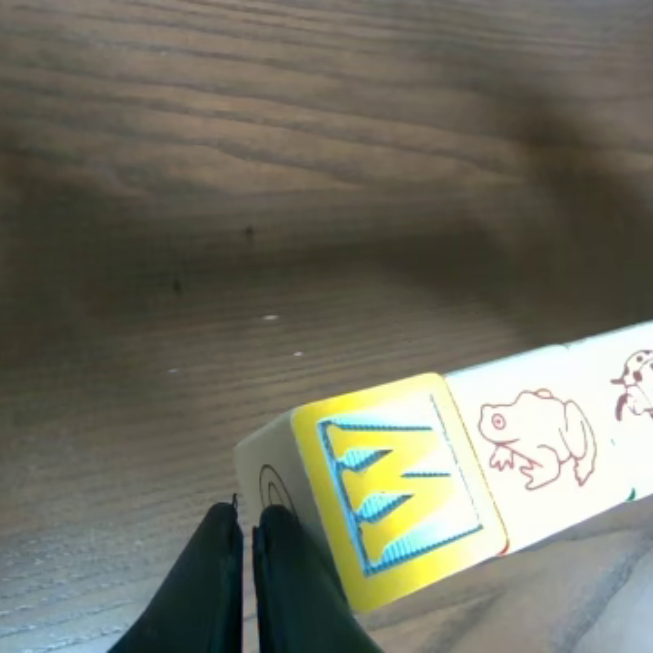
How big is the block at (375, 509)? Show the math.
Real size ≈ 3.0 cm
Opposite edges: (327, 399), (411, 590)
Size in the image = √((411 − 327)² + (590 − 399)²) = 209 px
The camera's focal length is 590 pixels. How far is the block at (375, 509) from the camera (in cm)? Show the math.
Depth = focal length × real size / size in the image = 590 × 3.0 / 209 = 8.5 cm
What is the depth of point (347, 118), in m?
0.268
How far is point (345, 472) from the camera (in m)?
0.086
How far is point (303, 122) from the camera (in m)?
0.257
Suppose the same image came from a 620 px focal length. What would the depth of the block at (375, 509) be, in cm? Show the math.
Depth = focal length × real size / size in the image = 620 × 3.0 / 209 = 8.9 cm
